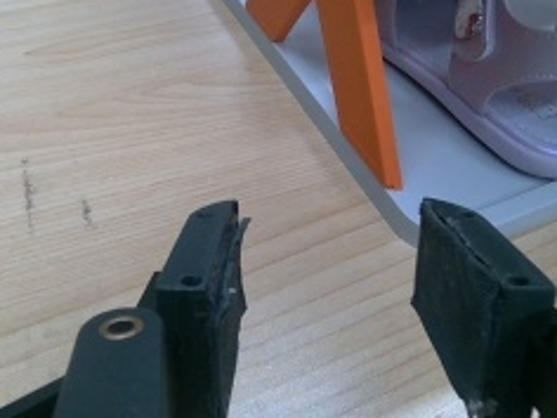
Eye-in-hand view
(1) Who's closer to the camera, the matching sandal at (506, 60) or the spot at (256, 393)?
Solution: The closer one is the spot at (256, 393).
